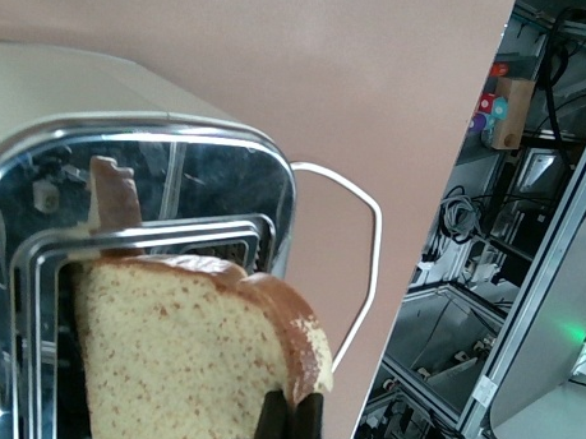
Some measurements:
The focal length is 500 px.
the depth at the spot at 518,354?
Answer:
~1.214 metres
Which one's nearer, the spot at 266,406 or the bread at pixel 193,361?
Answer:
The spot at 266,406
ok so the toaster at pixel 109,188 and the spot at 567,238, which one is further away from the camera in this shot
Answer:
The spot at 567,238
